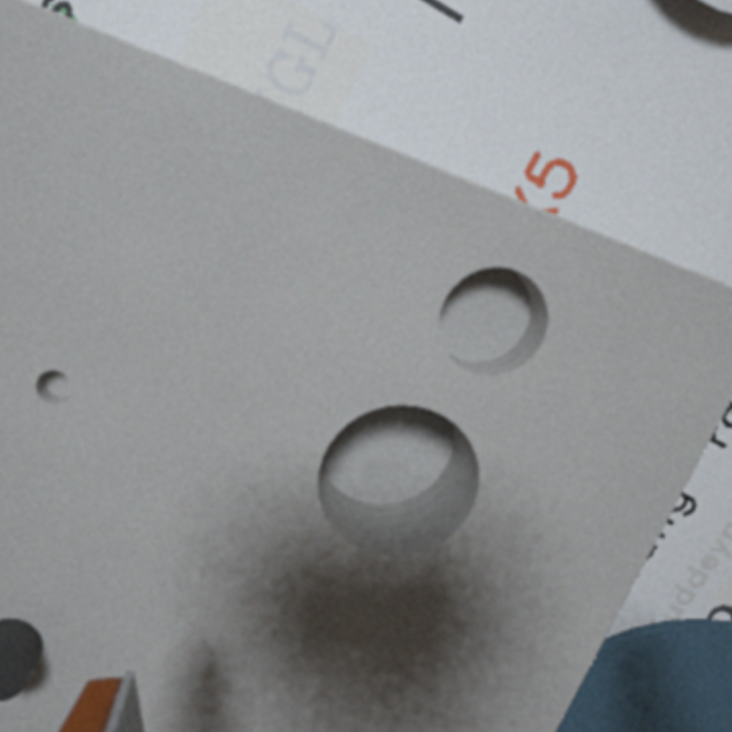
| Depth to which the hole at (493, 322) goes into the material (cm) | 1.1 |
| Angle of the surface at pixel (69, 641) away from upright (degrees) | 90 |
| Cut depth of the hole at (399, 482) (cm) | 2.5 |
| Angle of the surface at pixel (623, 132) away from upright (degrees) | 90 |
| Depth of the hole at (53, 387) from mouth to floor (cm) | 0.5 |
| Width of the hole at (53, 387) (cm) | 0.6 |
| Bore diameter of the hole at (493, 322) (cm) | 2.0 |
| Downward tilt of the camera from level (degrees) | 75 |
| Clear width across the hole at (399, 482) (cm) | 3.2 |
